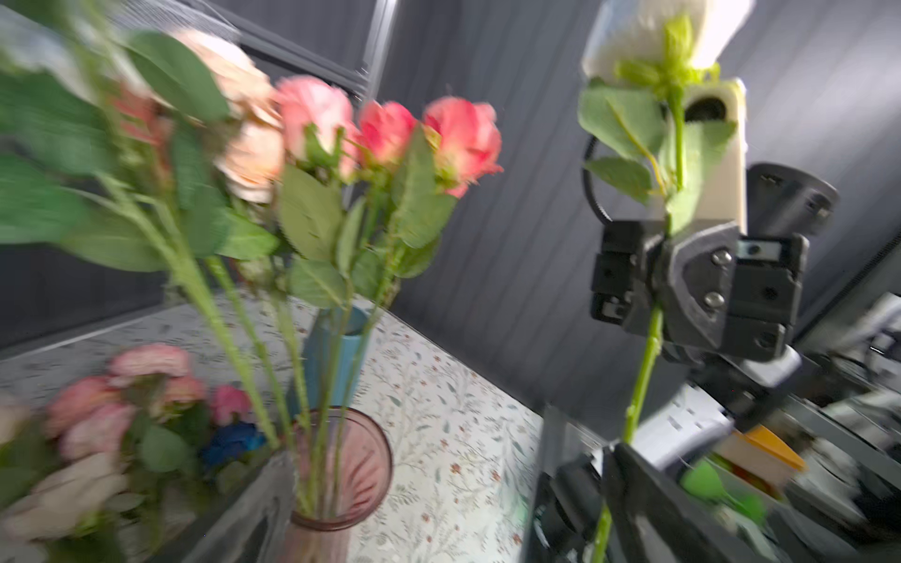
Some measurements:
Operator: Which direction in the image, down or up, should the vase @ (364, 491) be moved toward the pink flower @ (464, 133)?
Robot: up
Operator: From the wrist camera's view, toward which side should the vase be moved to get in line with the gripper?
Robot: right
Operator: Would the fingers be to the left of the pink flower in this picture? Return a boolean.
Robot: true
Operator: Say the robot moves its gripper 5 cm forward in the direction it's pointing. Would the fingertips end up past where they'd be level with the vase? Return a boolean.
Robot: false
